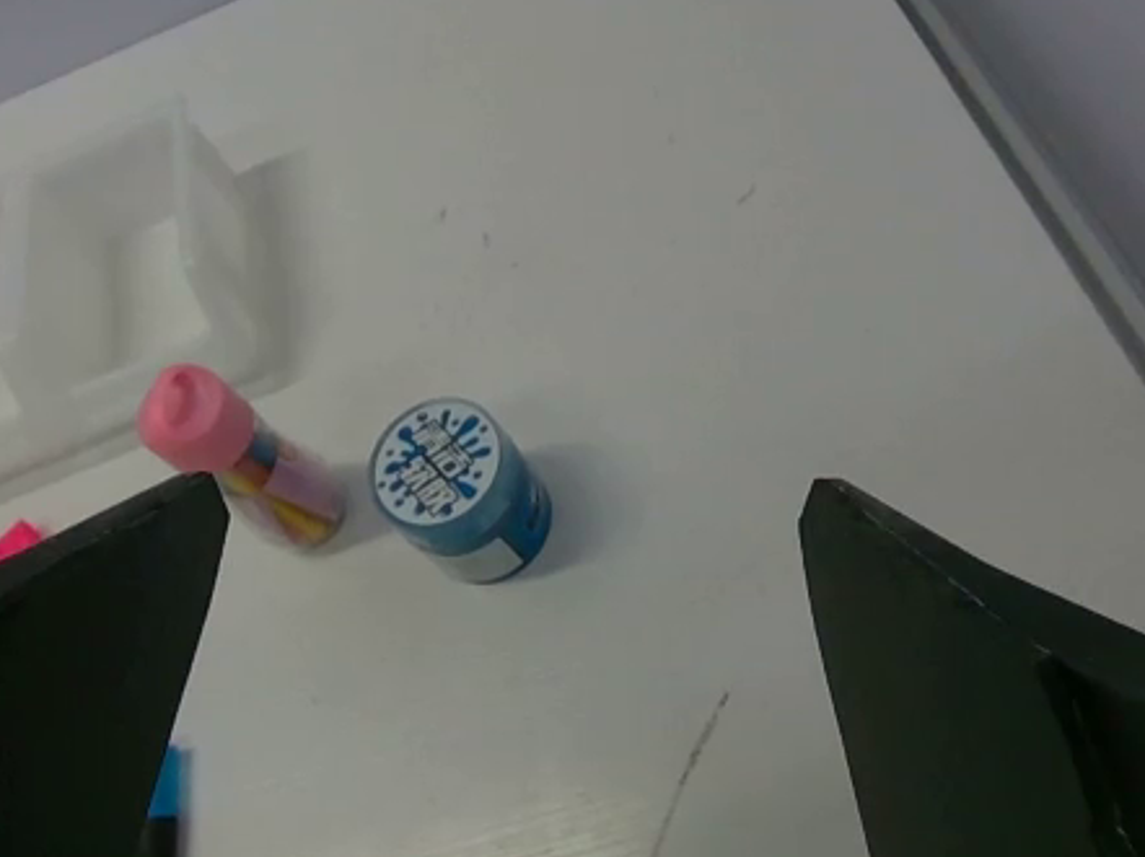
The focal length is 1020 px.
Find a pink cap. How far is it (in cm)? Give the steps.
Pixel: (192, 418)
Endpoints: (150, 387), (239, 454)
Span in the image = √((239 - 150)² + (454 - 387)²) = 111 px
Actual span ≈ 4.6 cm
Distance = focal length × actual span / span in the image = 1020 × 4.6 / 111 = 42.3 cm
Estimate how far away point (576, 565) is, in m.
0.47
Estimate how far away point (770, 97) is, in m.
0.57
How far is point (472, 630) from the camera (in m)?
0.47
